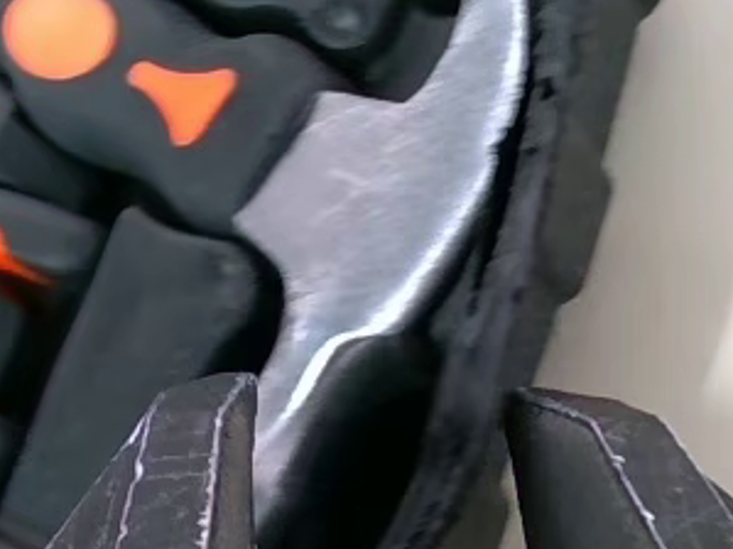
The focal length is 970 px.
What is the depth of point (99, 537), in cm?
7.3
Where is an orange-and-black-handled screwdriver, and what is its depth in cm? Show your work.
Position in the image: (126, 82)
Edges: (80, 157), (175, 3)
Size in the image = sqrt((175 - 80)^2 + (157 - 3)^2) = 181 px
Actual size: about 3.2 cm
Distance from the camera = focal length * actual size / size in the image = 970 * 3.2 / 181 = 17.1 cm
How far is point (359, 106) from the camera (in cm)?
14.1
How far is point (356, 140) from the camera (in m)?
0.138
